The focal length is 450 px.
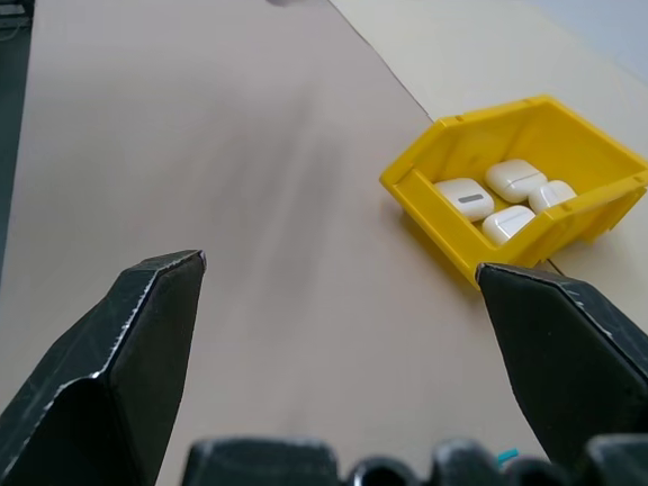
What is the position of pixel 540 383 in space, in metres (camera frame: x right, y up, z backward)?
(0.038, -0.025, -0.079)

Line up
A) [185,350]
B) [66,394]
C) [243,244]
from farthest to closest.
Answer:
1. [243,244]
2. [185,350]
3. [66,394]

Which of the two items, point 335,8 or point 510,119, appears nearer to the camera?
point 510,119

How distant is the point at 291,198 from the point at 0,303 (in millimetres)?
201

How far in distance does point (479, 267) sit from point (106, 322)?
0.078 m

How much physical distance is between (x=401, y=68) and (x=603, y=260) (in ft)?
1.030

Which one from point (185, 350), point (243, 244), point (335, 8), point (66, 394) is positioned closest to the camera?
point (66, 394)

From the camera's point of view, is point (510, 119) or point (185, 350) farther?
point (510, 119)

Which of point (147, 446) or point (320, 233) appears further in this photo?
point (320, 233)

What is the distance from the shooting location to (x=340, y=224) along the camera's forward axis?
1.095 feet

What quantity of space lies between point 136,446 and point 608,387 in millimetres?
67

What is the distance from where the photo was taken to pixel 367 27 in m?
0.594

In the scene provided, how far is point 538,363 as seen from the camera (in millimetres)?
80

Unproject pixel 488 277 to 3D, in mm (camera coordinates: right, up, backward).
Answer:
(36, -7, -98)

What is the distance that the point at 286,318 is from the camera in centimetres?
27.1

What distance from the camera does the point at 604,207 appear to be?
1.064 feet

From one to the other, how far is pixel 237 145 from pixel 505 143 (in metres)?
0.228

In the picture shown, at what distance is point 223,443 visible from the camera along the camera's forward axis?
0.051 m

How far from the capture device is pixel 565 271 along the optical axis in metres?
0.324

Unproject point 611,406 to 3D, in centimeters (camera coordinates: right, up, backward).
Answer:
(4.1, -2.3, -6.3)

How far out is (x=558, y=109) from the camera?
35.6cm

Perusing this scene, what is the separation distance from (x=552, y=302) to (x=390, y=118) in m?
0.396

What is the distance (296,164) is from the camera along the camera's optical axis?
37.6 cm
